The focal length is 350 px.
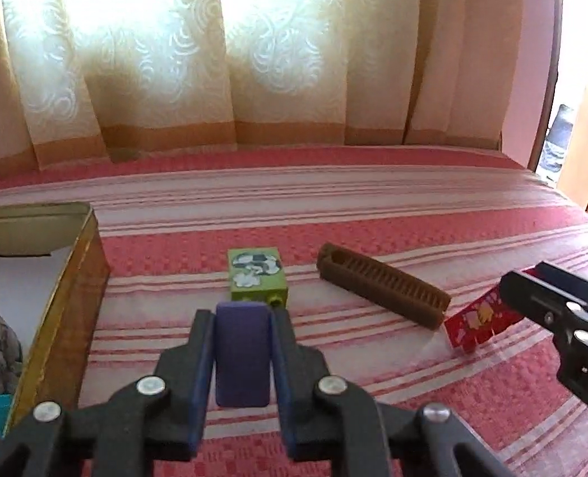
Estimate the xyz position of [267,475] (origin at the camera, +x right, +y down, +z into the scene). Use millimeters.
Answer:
(-8, 105, 125)

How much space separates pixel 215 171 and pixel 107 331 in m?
0.23

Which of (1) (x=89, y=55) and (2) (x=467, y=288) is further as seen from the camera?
(1) (x=89, y=55)

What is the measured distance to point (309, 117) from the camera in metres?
0.42

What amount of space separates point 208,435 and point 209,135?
341mm

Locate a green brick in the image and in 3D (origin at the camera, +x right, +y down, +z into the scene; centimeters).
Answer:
[257,275], at (-2.0, 2.1, 18.9)

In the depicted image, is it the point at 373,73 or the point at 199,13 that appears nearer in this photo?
the point at 199,13

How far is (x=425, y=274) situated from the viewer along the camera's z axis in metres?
0.25

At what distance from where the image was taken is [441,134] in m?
0.51

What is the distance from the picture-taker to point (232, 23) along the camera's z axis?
0.33 m

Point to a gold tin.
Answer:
(66, 299)

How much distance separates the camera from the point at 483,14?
0.38m

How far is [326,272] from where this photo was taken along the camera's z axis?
0.23m

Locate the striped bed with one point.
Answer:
(418, 210)

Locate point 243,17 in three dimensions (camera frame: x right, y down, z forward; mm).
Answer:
(-48, -251, 328)

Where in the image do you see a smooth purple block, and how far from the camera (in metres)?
(242, 355), 0.112 metres

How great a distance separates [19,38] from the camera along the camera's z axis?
0.22 metres

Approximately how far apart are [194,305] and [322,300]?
82 millimetres

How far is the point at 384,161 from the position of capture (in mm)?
430

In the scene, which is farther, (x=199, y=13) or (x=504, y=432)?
(x=199, y=13)

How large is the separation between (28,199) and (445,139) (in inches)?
23.78
